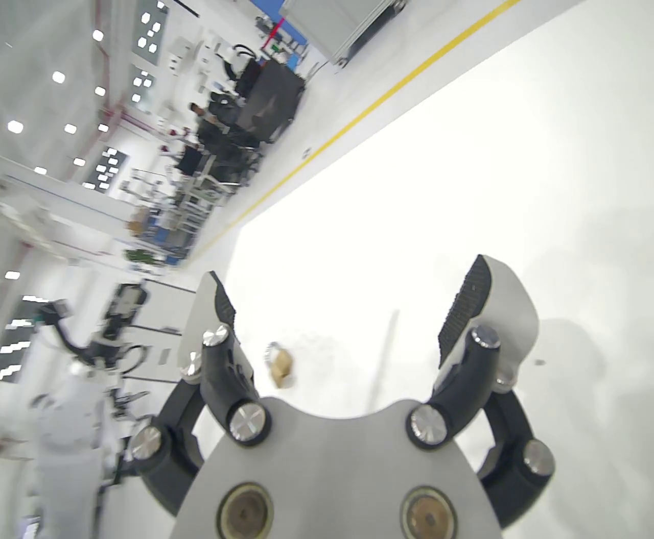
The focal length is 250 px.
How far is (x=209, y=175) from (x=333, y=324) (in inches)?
187.04

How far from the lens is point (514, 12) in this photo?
3.558 feet

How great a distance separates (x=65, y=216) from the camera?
13.206 ft

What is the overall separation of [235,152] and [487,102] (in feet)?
14.73

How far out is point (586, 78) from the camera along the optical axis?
17.2cm

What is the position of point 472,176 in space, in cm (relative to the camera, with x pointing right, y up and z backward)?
(13.3, 7.3, -22.6)

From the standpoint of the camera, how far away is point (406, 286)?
24.1 centimetres

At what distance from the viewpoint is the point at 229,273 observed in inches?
31.27

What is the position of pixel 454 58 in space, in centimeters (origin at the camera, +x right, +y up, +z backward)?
(69.4, 108.8, -130.9)

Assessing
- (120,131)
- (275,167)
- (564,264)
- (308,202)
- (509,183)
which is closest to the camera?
(564,264)

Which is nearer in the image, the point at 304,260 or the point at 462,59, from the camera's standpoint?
the point at 304,260

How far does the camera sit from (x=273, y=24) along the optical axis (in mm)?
4416

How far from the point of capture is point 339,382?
26.4 cm

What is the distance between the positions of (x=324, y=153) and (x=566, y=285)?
2.26m

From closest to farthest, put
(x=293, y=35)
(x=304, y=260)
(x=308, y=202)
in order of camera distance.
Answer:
1. (x=304, y=260)
2. (x=308, y=202)
3. (x=293, y=35)

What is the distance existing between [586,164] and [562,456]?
0.19m

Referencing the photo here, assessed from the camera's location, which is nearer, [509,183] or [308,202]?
[509,183]

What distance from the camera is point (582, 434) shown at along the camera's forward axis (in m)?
0.12

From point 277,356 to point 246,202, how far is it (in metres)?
3.84

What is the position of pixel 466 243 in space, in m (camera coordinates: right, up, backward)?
(0.118, 0.009, -0.210)

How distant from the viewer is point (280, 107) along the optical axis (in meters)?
3.37

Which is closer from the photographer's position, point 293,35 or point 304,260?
point 304,260

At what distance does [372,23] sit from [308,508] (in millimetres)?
3559
